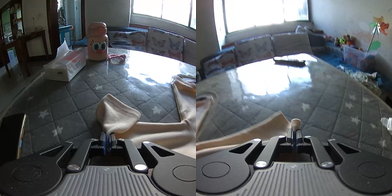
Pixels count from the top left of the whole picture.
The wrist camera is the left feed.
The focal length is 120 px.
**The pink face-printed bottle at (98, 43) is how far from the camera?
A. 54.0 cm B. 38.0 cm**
B

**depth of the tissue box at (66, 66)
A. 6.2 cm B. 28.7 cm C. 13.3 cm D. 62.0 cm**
B

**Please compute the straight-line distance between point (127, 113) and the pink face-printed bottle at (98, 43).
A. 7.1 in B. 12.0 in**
B

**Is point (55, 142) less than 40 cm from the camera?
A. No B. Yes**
B

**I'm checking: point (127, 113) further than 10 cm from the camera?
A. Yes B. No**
A

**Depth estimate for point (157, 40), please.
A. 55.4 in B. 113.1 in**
A

